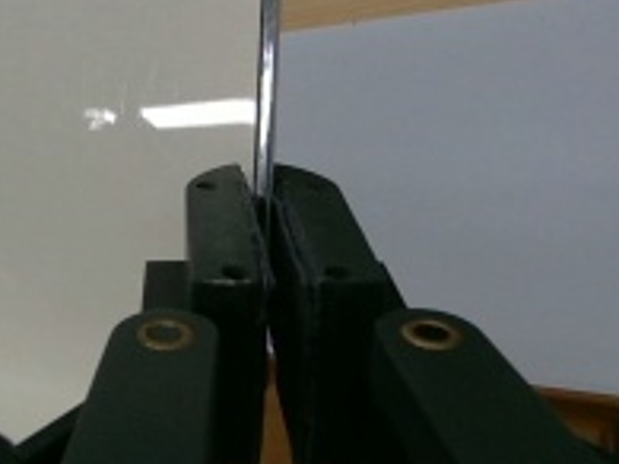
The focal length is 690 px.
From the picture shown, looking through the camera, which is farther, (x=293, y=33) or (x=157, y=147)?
(x=293, y=33)

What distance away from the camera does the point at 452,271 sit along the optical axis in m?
0.27

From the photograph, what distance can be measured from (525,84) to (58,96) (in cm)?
23.2

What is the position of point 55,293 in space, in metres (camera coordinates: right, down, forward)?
(-0.059, 0.014, 0.153)

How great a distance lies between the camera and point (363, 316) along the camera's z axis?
0.254 ft

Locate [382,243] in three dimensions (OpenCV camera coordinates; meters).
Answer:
(0.028, 0.004, 0.289)

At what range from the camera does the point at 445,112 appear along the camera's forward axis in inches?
12.86

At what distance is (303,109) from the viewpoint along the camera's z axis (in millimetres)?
362

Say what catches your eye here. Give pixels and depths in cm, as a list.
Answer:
- plate [1, 87]: 15.7 cm

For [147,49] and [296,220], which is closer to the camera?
[296,220]

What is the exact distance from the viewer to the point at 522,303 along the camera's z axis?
0.26m

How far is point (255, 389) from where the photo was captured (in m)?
0.08

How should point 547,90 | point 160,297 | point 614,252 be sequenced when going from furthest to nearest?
point 547,90 → point 614,252 → point 160,297

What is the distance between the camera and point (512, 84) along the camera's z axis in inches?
12.80

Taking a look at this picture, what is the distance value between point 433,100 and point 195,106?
22.4 centimetres

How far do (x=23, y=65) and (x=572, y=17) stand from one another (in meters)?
0.27

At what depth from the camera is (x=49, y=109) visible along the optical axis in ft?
0.50

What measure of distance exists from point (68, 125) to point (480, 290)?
0.548 feet
